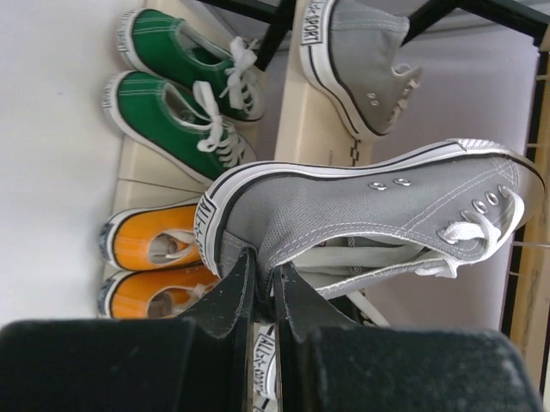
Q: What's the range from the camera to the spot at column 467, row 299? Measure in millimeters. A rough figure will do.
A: Somewhere near 443 mm.
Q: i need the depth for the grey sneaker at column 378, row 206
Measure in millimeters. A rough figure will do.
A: I'd say 151 mm.
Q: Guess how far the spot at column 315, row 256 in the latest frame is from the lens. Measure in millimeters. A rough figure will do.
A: I'd say 149 mm.
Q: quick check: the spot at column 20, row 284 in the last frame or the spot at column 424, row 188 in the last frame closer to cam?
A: It looks like the spot at column 424, row 188 in the last frame is nearer.
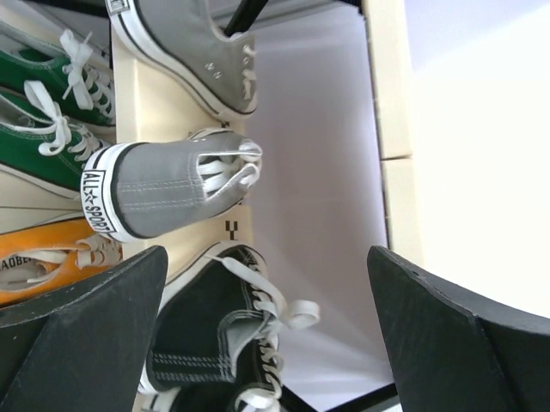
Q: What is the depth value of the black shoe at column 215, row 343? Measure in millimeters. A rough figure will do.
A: 214 mm.
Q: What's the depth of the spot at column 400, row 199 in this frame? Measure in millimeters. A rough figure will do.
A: Roughly 204 mm from the viewpoint.
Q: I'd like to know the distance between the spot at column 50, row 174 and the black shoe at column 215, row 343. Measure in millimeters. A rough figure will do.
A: Around 298 mm.
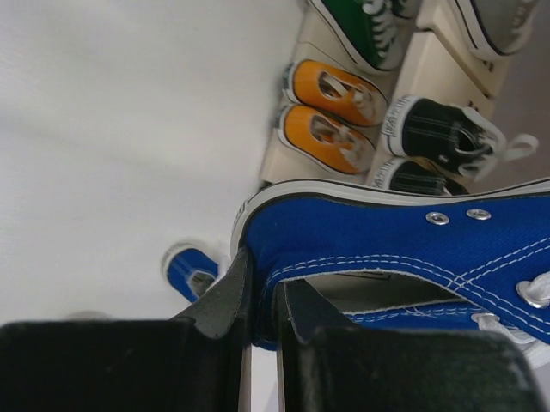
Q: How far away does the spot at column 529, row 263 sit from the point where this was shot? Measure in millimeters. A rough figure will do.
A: Somewhere near 110 mm.
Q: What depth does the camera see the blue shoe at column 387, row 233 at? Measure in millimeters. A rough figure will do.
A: Close to 123 mm.
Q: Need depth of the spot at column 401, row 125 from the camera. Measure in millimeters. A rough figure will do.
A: 336 mm from the camera.
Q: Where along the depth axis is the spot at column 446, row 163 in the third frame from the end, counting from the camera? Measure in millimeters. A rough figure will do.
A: It's roughly 196 mm from the lens.
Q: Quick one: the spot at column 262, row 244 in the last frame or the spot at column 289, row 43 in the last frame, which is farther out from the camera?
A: My answer is the spot at column 289, row 43 in the last frame.
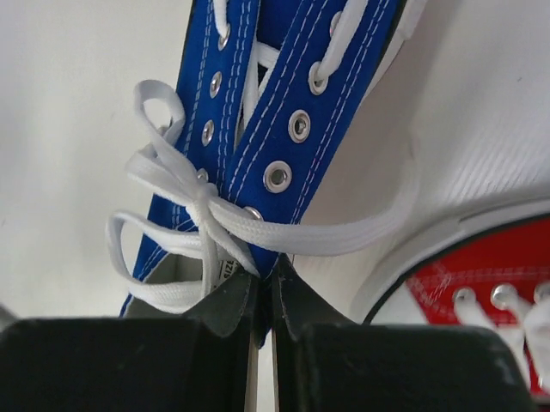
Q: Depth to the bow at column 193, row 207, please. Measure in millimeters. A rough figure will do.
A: Roughly 113 mm.
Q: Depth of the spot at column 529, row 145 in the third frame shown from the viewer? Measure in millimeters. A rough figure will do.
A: Estimated at 327 mm.
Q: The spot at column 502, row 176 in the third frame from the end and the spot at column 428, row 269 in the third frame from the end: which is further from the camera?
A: The spot at column 502, row 176 in the third frame from the end lies farther out.
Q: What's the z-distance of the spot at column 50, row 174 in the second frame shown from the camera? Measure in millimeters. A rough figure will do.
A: Around 377 mm.
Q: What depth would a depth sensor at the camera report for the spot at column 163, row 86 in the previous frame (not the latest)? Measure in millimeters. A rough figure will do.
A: That's 436 mm.
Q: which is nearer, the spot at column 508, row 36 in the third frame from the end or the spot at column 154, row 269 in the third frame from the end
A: The spot at column 154, row 269 in the third frame from the end is in front.
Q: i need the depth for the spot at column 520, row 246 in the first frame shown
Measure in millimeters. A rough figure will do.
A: About 359 mm.
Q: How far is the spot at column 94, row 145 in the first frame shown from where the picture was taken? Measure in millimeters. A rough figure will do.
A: The spot at column 94, row 145 in the first frame shown sits about 367 mm away.
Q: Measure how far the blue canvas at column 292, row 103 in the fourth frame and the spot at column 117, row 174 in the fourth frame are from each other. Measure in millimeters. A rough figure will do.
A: I'd say 223 mm.
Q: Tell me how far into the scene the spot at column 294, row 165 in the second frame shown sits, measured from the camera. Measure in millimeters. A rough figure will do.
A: That's 512 mm.
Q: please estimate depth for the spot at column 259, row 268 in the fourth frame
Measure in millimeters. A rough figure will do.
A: I'd say 110 mm.
